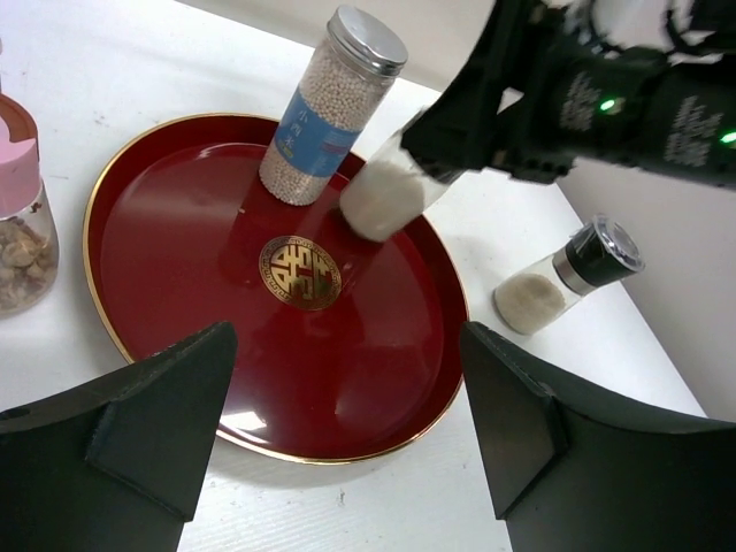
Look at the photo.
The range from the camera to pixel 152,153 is 33 cm.
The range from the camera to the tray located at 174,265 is 30 cm.
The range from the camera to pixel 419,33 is 64 cm.
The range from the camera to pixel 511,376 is 10 cm.
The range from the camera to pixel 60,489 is 6 cm.
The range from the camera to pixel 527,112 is 26 cm.
